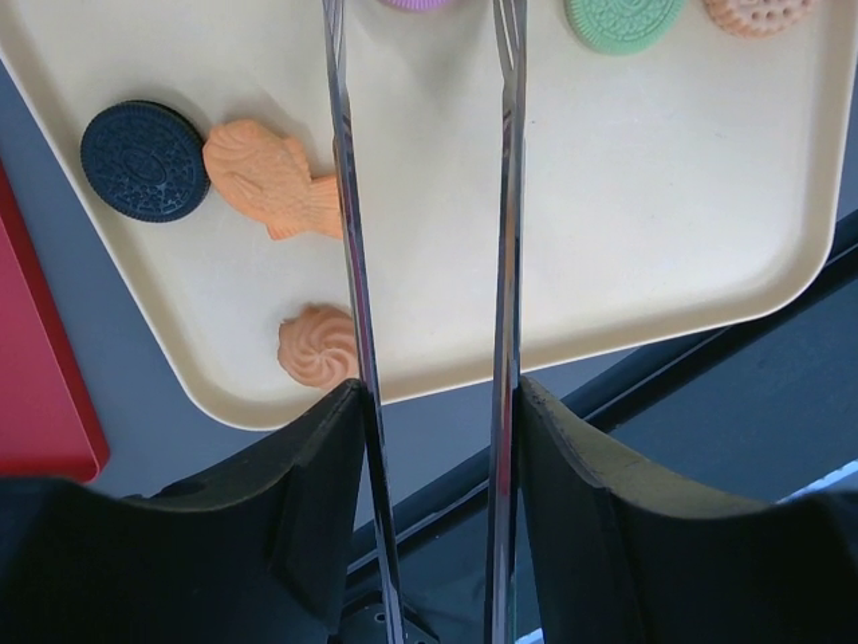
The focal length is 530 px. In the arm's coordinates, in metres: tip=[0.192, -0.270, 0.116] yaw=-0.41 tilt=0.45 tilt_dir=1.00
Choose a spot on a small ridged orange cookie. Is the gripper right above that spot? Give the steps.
Small ridged orange cookie: at (748, 19)
Where the gripper would land: (424, 271)
Gap right in the image ≈ 0.123 m
Gap up in the image ≈ 0.101 m
Image right, in the arm's axes = (cos(yaw), sin(yaw)) = (cos(-0.41), sin(-0.41)) = (0.917, -0.399)
Image up, in the arm's axes = (-sin(yaw), cos(yaw)) = (0.399, 0.917)
Move = gap right × image right + gap up × image up = 0.123 × (0.917, -0.399) + 0.101 × (0.399, 0.917) = (0.153, 0.044) m
Goal = tip + move = (0.192, -0.270) + (0.153, 0.044) = (0.345, -0.226) m
Distance to move = √(0.153² + 0.044²) = 0.159 m
Lined up (within 0.02 m)? 0.159 ≥ 0.02, so no
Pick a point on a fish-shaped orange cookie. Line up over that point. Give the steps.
Fish-shaped orange cookie: at (258, 168)
Where the gripper would land: (424, 271)
Gap right in the image ≈ -0.064 m
Gap up in the image ≈ 0.051 m
Image right, in the arm's axes = (cos(yaw), sin(yaw)) = (cos(-0.41), sin(-0.41)) = (0.917, -0.399)
Image up, in the arm's axes = (-sin(yaw), cos(yaw)) = (0.399, 0.917)
Move = gap right × image right + gap up × image up = -0.064 × (0.917, -0.399) + 0.051 × (0.399, 0.917) = (-0.038, 0.072) m
Goal = tip + move = (0.192, -0.270) + (-0.038, 0.072) = (0.154, -0.198) m
Distance to move = √((-0.038)² + 0.072²) = 0.081 m
Already lined up (within 0.02 m)? 0.081 ≥ 0.02, so no
